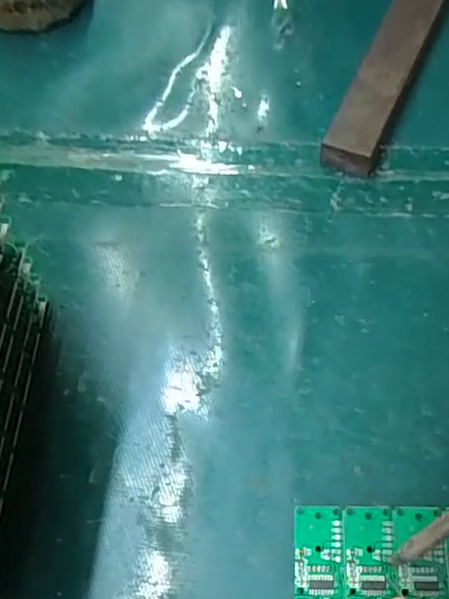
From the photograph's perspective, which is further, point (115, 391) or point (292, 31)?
point (292, 31)

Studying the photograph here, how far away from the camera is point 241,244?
32.9 cm

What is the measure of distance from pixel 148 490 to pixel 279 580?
0.073m

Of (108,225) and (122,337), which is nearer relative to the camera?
(122,337)

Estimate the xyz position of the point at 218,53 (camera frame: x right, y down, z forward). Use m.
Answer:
(-0.002, -0.151, 0.408)

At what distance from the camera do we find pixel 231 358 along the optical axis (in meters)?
0.293

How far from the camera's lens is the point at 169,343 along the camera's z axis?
30.1 centimetres

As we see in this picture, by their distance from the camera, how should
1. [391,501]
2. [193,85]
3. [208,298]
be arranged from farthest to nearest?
[193,85] → [208,298] → [391,501]

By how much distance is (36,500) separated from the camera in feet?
0.853

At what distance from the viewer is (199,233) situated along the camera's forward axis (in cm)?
33.4

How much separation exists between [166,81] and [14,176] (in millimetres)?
113

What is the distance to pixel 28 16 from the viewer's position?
419 millimetres

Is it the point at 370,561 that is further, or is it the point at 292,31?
the point at 292,31

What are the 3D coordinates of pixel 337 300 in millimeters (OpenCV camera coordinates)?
(60, 2, 307)

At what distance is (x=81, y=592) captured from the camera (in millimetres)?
236

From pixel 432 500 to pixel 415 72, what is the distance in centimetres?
26.8

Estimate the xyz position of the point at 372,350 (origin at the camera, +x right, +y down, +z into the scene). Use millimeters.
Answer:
(75, 27, 290)

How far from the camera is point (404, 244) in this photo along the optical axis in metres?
0.321

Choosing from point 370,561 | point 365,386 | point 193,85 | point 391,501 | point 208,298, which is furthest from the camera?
point 193,85

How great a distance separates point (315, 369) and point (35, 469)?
14.3cm

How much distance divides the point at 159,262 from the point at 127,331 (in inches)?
1.74

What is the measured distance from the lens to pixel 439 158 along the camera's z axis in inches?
13.83

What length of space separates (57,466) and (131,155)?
0.190m
